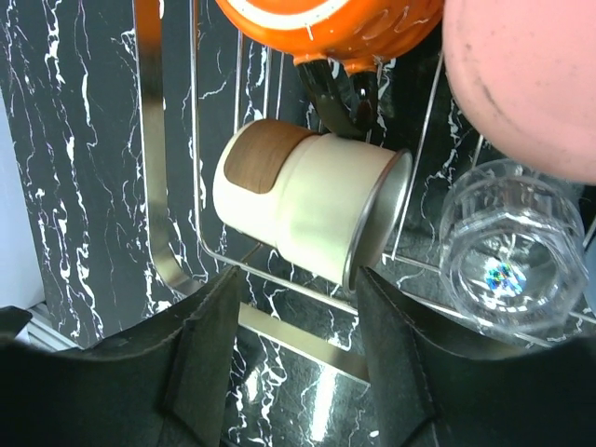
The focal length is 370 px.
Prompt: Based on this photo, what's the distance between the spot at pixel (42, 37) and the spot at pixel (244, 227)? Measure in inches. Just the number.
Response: 13

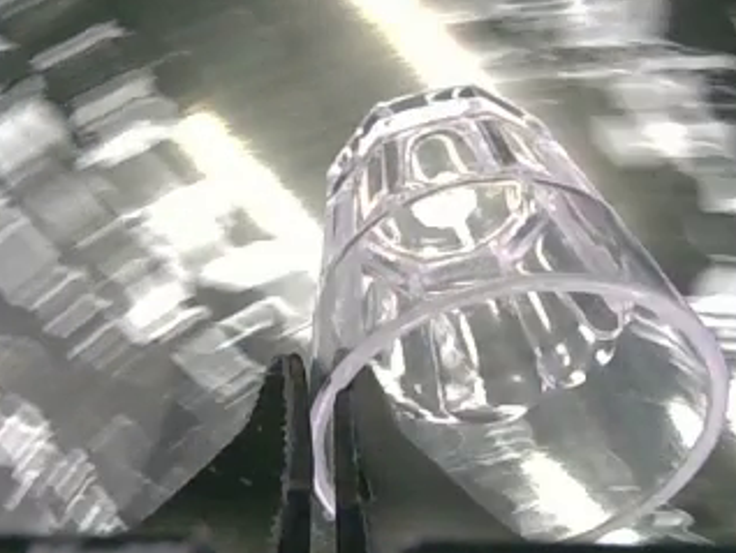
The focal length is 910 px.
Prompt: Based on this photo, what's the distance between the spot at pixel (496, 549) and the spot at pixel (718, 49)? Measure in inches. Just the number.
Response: 8

